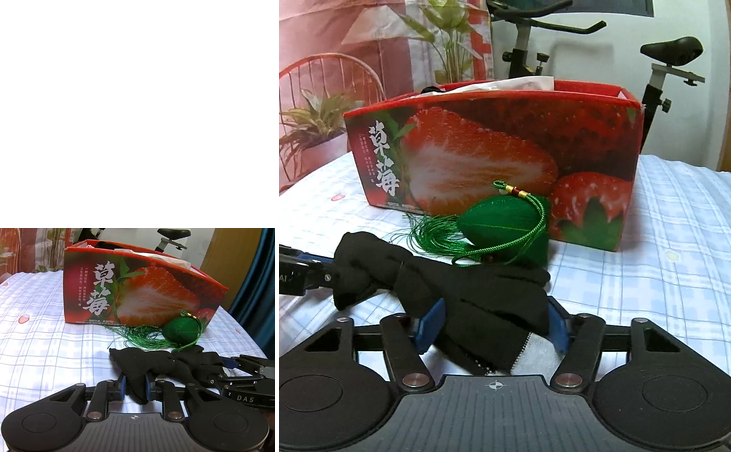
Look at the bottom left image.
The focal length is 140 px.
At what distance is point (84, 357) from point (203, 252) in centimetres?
99.0

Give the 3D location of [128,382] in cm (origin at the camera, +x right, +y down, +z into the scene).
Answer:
(-1.0, 4.5, 14.0)

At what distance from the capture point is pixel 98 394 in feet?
0.258

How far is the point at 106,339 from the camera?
0.695 ft

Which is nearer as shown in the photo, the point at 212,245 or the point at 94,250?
the point at 94,250

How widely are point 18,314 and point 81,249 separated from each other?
18.9cm

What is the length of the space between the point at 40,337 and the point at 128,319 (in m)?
0.153

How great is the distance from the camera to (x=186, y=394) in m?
0.087

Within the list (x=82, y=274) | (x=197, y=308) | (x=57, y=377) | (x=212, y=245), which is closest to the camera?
(x=57, y=377)

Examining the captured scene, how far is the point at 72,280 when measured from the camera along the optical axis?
164 mm

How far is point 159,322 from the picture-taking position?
25.2 centimetres

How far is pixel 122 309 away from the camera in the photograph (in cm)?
21.7

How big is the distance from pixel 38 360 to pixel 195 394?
0.609 ft

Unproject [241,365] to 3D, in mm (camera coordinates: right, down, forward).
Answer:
(193, 46, 195)

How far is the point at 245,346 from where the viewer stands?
0.330 m

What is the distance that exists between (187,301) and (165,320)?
57 millimetres

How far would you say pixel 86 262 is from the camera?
152 millimetres

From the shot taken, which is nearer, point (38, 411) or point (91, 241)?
point (38, 411)

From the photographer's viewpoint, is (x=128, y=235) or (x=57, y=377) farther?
(x=128, y=235)

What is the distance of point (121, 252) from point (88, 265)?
4.8 cm

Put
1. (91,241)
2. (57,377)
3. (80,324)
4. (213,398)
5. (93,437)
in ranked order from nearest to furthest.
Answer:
(93,437) → (213,398) → (57,377) → (80,324) → (91,241)

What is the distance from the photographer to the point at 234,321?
0.453 meters

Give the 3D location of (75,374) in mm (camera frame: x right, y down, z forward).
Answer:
(-76, 43, 152)
